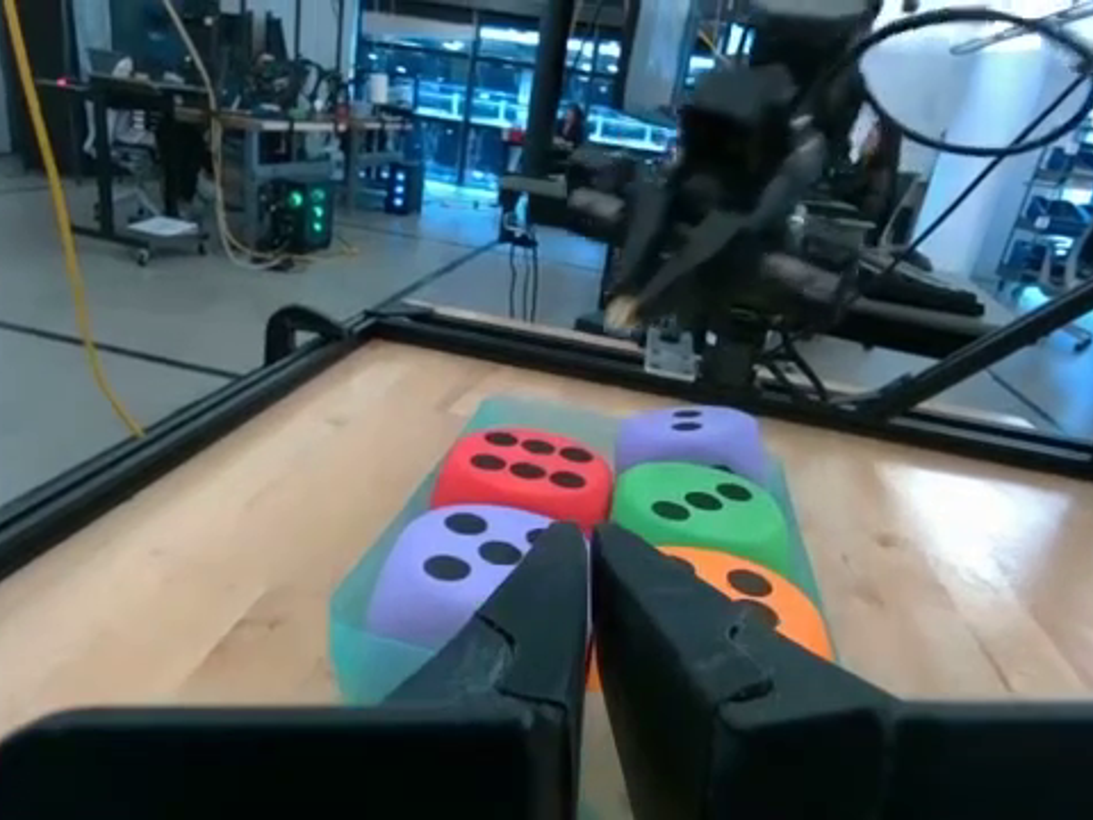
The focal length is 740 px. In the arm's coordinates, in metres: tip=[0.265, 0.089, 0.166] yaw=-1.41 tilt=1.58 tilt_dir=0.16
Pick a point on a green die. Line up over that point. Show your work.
Green die: at (686, 504)
Going straight down, the gripper lands: below the picture
Error right in the picture ≈ 0.076 m
Error up in the picture ≈ 0.206 m
Picture right, in the arm's axes = (cos(yaw), sin(yaw)) = (cos(-1.41), sin(-1.41)) = (0.160, -0.987)
Picture up, in the arm's axes = (-sin(yaw), cos(yaw)) = (0.987, 0.160)
Move = error right * picture right + error up * picture up = 0.076 * (0.160, -0.987) + 0.206 * (0.987, 0.160) = (0.215, -0.042) m
New position = tip + move = (0.265, 0.089) + (0.215, -0.042) = (0.480, 0.047) m
Length of the move = sqrt(0.215^2 + (-0.042)^2) = 0.219 m
Lined up before moving (within 0.02 m)? 0.219 >= 0.02, so no
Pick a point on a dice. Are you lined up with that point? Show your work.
Dice: at (520, 468)
Going straight down, the gripper lands: below the picture
Error right in the picture ≈ 0.000 m
Error up in the picture ≈ 0.231 m
Picture right, in the arm's axes = (cos(yaw), sin(yaw)) = (cos(-1.41), sin(-1.41)) = (0.160, -0.987)
Picture up, in the arm's axes = (-sin(yaw), cos(yaw)) = (0.987, 0.160)
Move = error right * picture right + error up * picture up = 0.000 * (0.160, -0.987) + 0.231 * (0.987, 0.160) = (0.228, 0.037) m
New position = tip + move = (0.265, 0.089) + (0.228, 0.037) = (0.493, 0.126) m
Length of the move = sqrt(0.228^2 + 0.037^2) = 0.231 m
Lined up (within 0.02 m)? 0.231 >= 0.02, so no
